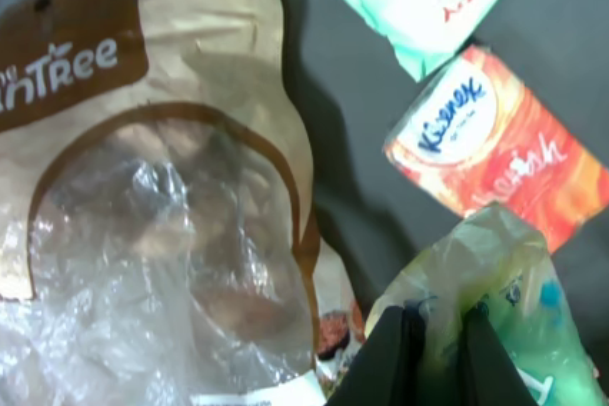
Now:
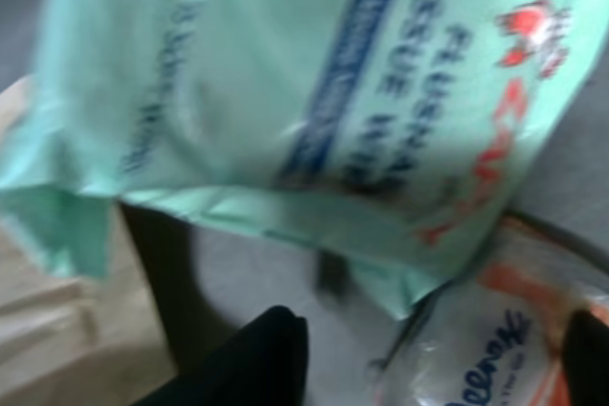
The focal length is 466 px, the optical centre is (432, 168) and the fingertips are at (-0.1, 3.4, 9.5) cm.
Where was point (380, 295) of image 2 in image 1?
[409, 67]
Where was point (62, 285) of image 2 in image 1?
[245, 10]
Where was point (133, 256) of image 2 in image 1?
[280, 10]
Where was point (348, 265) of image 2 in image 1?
[393, 48]
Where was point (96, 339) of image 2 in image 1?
[254, 47]
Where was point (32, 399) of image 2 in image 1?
[221, 62]
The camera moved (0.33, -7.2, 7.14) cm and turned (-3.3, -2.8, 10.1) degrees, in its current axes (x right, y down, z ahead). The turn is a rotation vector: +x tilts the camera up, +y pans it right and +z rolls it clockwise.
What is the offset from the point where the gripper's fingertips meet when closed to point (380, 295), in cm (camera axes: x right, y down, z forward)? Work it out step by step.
In image 1: (409, 67)
Lens distortion: small
Corrected for the turn = (409, 67) rotated by (3.3, 2.8, -10.1) degrees = (412, 43)
Parallax in y = 43 - 295 = -252 px
Pixels from centre = 43 - 168 = -125 px
Depth = (focal length * move down - pixels from centre * move ahead) / parallax = (466 * (-7.2) - (-125) * 7.14) / (-252) = (-3355.2 - (-892.5)) / (-252) = -2462.7 / (-252) = 9.8 cm
Right of the camera = (x - centre x) * depth / focal length = (380 - 432) * 9.8 / 466 = -1.1 cm
Down from the camera = (y - centre y) * depth / focal length = (295 - 168) * 9.8 / 466 = 2.7 cm
Offset = (right, down, depth) - fingertips = (-1.1, 2.7, 9.8) - (-0.1, 3.4, 9.5) = (-1.0, -0.7, 0.3) cm
Between the fingers? maybe
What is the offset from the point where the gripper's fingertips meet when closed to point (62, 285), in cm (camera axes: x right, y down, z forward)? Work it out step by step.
In image 1: (245, 10)
Lens distortion: small
Corrected for the turn = (245, 10) rotated by (3.3, 2.8, -10.1) degrees = (241, 17)
Parallax in y = 17 - 285 = -268 px
Pixels from centre = 17 - 168 = -151 px
Depth = (focal length * move down - pixels from centre * move ahead) / parallax = (466 * (-7.2) - (-151) * 7.14) / (-268) = (-3355.2 - (-1078.14)) / (-268) = -2277.06 / (-268) = 8.5 cm
Right of the camera ≈ -6.9 cm
Down from the camera ≈ 2.2 cm
Offset = (right, down, depth) - fingertips = (-6.9, 2.2, 8.5) - (-0.1, 3.4, 9.5) = (-6.8, -1.2, -1.0) cm
Between the fingers? no
